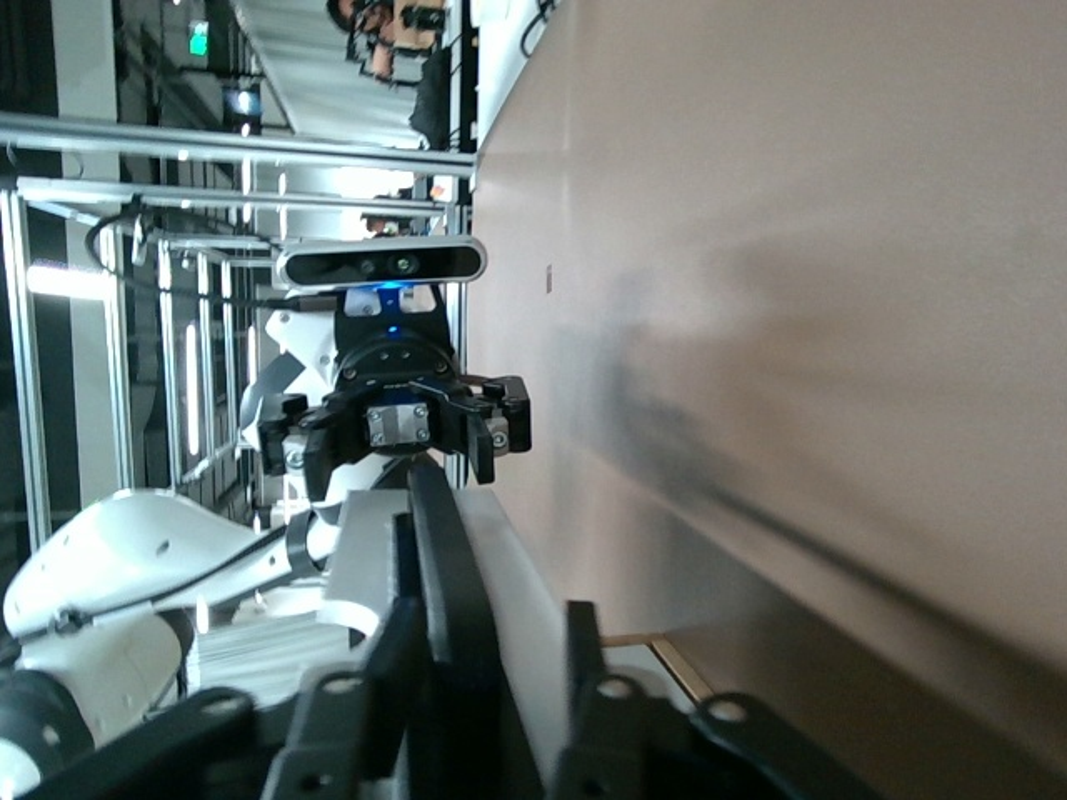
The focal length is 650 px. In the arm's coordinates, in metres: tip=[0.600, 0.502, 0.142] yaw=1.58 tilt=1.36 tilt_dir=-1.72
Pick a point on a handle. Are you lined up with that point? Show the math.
Handle: at (435, 550)
Going straight down, the gripper lands at: (955, 596)
Error right in the image ≈ 0.005 m (measured parallel to the ground, though from here the point appears left of the landing spot)
Error up in the image ≈ 0.024 m
Image right, in the arm's axes = (cos(yaw), sin(yaw)) = (cos(1.58), sin(1.58)) = (-0.009, 1.000)
Image up, in the arm's axes = (-sin(yaw), cos(yaw)) = (-1.000, -0.009)
Move = error right · image right + error up · image up = 0.005 · (-0.009, 1.000) + 0.024 · (-1.000, -0.009) = (-0.024, 0.005) m
New position = tip + move = (0.600, 0.502) + (-0.024, 0.005) = (0.576, 0.507) m
Length of the move = √((-0.024)² + 0.005²) = 0.025 m
Lined up (within 0.02 m)? 0.025 ≥ 0.02, so no
